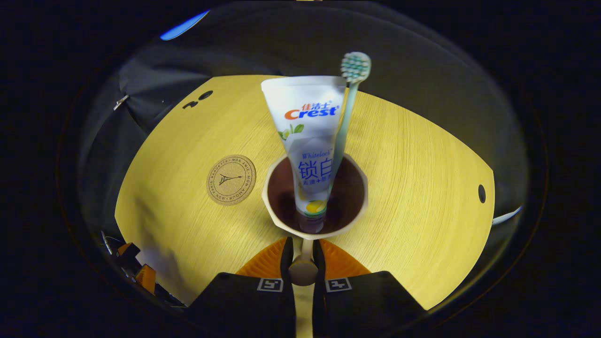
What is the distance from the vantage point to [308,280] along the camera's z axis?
7.9 centimetres

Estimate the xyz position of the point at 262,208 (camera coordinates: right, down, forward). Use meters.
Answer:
(-0.054, 0.055, 0.198)

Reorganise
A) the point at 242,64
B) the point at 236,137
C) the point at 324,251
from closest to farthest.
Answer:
the point at 324,251 → the point at 236,137 → the point at 242,64

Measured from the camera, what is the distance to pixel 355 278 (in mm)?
62

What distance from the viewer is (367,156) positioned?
21.8 cm

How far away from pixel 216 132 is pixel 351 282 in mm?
336

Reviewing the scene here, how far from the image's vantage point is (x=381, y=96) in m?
0.268

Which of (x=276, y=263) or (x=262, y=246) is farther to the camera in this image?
(x=262, y=246)

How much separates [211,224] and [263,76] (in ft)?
1.435

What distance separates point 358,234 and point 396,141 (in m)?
0.189

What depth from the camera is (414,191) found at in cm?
18.6

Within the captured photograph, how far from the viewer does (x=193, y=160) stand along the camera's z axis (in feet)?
0.803

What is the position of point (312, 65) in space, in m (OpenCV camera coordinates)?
(0.025, -0.277, 0.260)

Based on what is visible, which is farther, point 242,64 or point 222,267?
point 242,64

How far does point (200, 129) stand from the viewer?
0.920ft

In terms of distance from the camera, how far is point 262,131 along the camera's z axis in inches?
10.03

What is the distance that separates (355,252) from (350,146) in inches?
6.95
